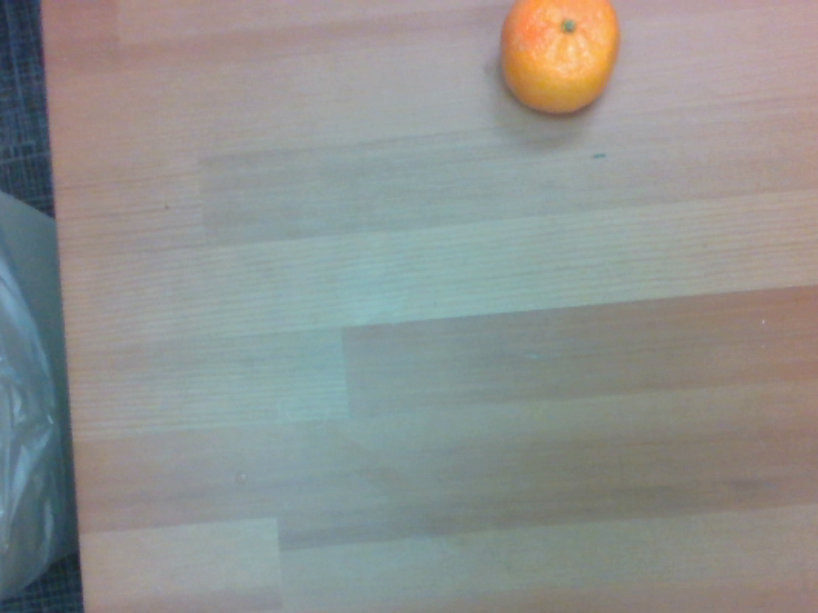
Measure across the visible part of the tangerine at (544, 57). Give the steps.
True span: about 4.8 cm
Edges: (502, 57), (616, 57)
Apparent span = 616 - 502 = 114 px
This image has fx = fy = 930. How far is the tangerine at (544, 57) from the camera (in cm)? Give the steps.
Distance from the camera = focal length * true span / apparent span = 930 * 4.8 / 114 = 39.2 cm
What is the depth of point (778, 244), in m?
0.413
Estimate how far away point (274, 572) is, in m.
0.412
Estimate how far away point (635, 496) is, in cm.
40.9
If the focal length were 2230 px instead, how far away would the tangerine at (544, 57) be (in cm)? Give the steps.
Distance from the camera = focal length * true span / apparent span = 2230 * 4.8 / 114 = 93.9 cm
